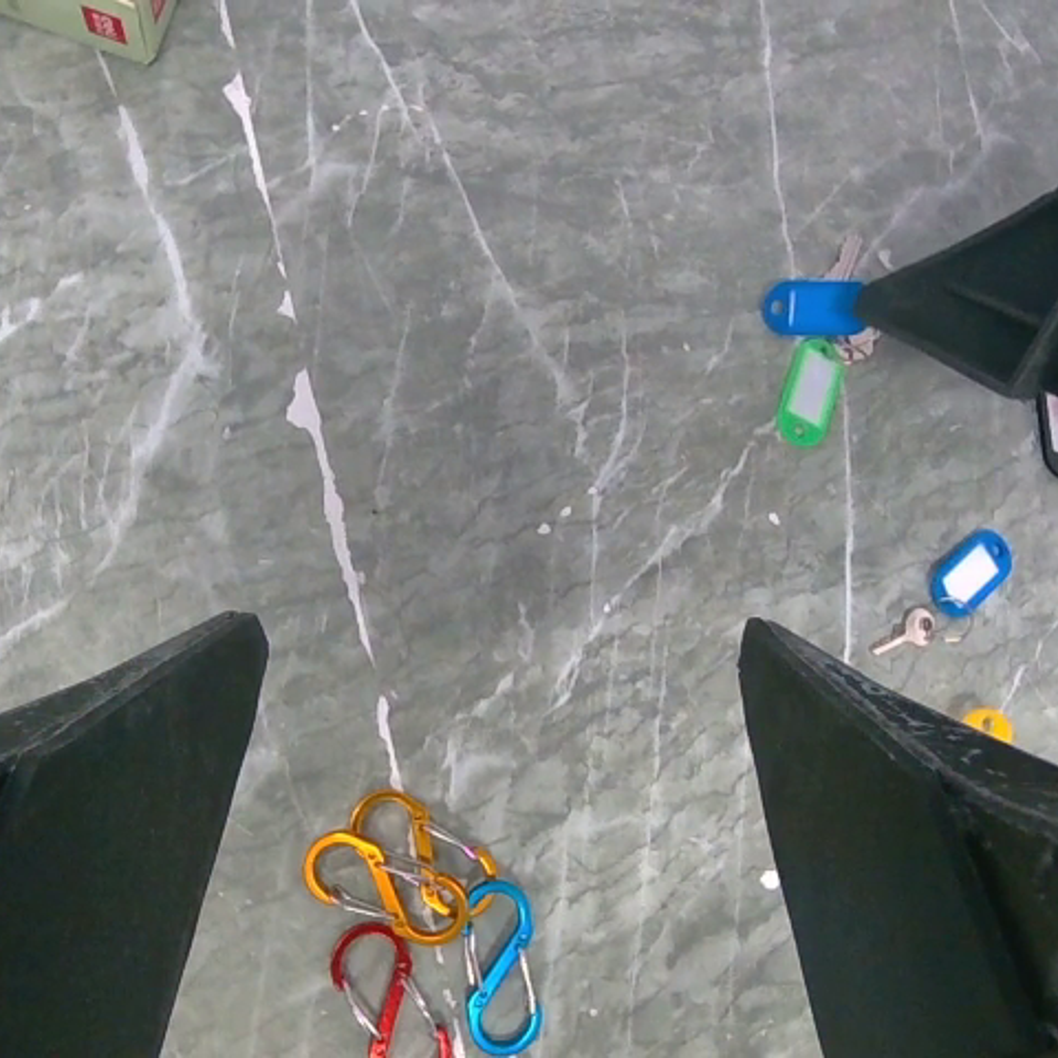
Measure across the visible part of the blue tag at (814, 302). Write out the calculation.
Physical span ~ 2.2 cm
Opposite edges: (814, 281), (814, 336)
Span in the image = 336 - 281 = 55 px
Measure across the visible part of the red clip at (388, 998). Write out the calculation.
Physical span ~ 1.9 cm
Opposite edges: (353, 1015), (415, 986)
Span in the image = sqrt((415 - 353)**2 + (1015 - 986)**2) = 68 px
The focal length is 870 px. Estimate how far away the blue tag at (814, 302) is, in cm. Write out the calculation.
Distance from the camera = focal length * physical span / span in the image = 870 * 2.2 / 55 = 34.8 cm
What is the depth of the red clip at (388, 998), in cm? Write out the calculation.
Distance from the camera = focal length * physical span / span in the image = 870 * 1.9 / 68 = 24.3 cm
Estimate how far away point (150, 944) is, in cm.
10.9
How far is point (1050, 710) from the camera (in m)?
0.350
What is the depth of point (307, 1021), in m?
0.249
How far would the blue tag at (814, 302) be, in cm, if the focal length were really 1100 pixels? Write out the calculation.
Distance from the camera = focal length * physical span / span in the image = 1100 * 2.2 / 55 = 44.0 cm
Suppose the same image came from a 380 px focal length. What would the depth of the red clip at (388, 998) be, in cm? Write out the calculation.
Distance from the camera = focal length * physical span / span in the image = 380 * 1.9 / 68 = 10.6 cm
